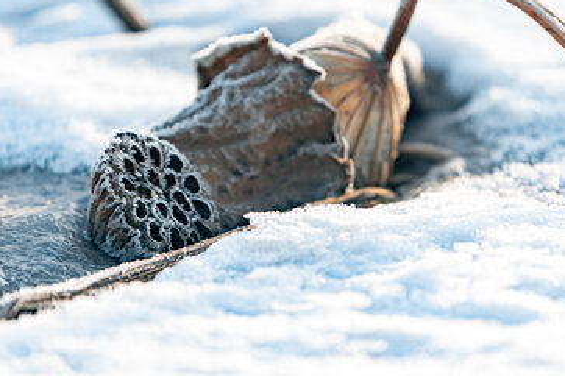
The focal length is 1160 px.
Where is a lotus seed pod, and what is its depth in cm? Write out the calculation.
Position in the image: (220, 155)
Opposite edges: (92, 233), (320, 77)
Size in the image = √((320 − 92)² + (233 − 77)²) = 276 px
Physical size ≈ 12.9 cm
Distance = focal length × physical size / size in the image = 1160 × 12.9 / 276 = 54.2 cm
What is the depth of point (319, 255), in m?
0.453
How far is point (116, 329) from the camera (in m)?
0.412
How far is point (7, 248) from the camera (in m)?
0.494
